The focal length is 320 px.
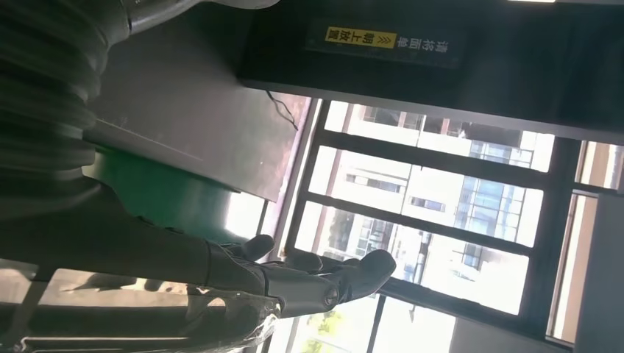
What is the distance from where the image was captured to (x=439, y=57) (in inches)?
14.49

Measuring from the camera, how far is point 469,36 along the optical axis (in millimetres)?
363

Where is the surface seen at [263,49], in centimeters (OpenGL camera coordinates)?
(-6.3, 17.7, -42.5)

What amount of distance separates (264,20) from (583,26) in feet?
1.21

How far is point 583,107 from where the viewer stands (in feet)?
1.07

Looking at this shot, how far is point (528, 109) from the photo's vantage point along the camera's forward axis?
1.111 ft

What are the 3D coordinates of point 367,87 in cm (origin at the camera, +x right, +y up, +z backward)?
(6.9, 11.5, -38.7)

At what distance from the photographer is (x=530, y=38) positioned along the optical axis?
34.6cm

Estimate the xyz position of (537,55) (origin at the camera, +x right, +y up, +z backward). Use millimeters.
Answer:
(248, 137, -343)

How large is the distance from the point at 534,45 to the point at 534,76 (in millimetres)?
36

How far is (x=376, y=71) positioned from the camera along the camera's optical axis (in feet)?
1.26

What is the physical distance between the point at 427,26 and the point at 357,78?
0.10 meters

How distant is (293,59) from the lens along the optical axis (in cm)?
41.3

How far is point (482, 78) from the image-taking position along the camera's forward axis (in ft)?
1.16

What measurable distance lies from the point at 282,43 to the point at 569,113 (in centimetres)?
34.0

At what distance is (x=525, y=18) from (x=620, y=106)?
0.438ft

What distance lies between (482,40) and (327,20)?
187mm

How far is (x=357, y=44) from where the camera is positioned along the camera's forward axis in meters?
0.39
